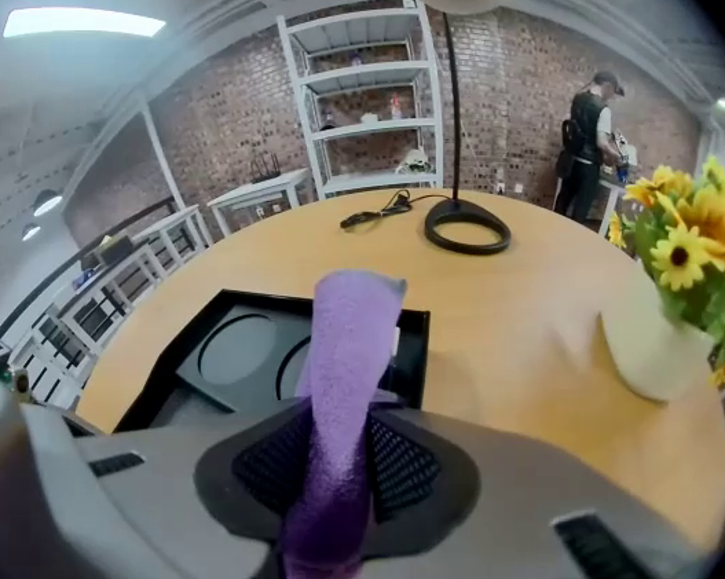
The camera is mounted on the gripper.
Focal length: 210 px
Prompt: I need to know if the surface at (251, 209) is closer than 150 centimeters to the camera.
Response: No.

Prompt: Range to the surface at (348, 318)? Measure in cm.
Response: 10 centimeters.

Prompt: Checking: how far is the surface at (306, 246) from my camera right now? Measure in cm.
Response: 36 centimeters.

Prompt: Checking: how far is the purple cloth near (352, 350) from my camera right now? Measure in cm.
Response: 9 centimeters.

